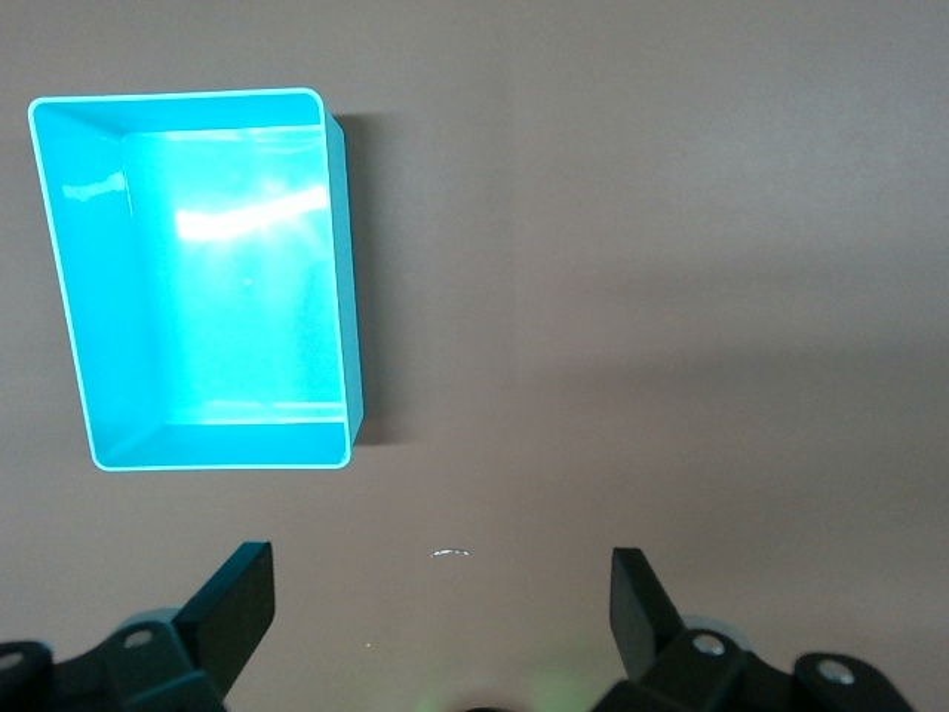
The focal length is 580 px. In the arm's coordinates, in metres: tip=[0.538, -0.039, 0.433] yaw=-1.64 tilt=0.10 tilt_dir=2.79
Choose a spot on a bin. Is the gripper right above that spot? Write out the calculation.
Bin: at (346, 284)
Spot straight below the gripper: (480, 345)
Error right in the image ≈ -0.123 m
Error up in the image ≈ 0.069 m
Image right, in the arm's axes = (cos(yaw), sin(yaw)) = (cos(-1.64), sin(-1.64)) = (-0.069, -0.998)
Image up, in the arm's axes = (-sin(yaw), cos(yaw)) = (0.998, -0.069)
Move = error right · image right + error up · image up = -0.123 · (-0.069, -0.998) + 0.069 · (0.998, -0.069) = (0.077, 0.118) m
Target = tip + move = (0.538, -0.039) + (0.077, 0.118) = (0.615, 0.079) m
Length of the move = √(0.077² + 0.118²) = 0.141 m
Lined up (within 0.02 m)? 0.141 ≥ 0.02, so no
